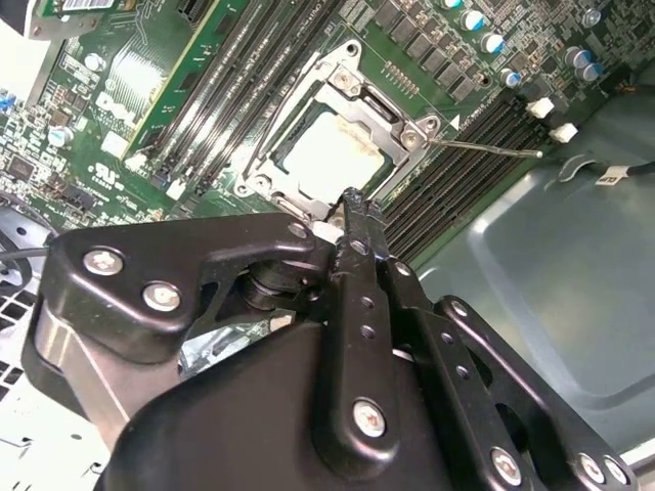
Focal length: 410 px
how far away is the point at (x=123, y=397) from the camera in this shot
(in cm)
=> 6.2 cm.
How far away from the viewer does the point at (x=95, y=351) sit, in cm?
=> Somewhere near 6.5 cm.
Which of the point at (x=541, y=371) or the point at (x=368, y=107) is the shorter distance from the camera?
=> The point at (x=541, y=371) is closer to the camera.
Please determine whether the point at (x=477, y=469) is closer to the camera than the point at (x=142, y=137). Return a boolean.
=> true
Tell me how far it is between the point at (x=541, y=371) and the point at (x=477, y=469). (in cm)
=> Straight line: 11.9 cm.
How far is the point at (x=280, y=198) from where the picture was taken, in cm?
=> Around 22.9 cm.
Roughly how far is the point at (x=123, y=397) from the point at (x=280, y=198) in the actual scene, in cm?
=> My estimate is 17.4 cm.
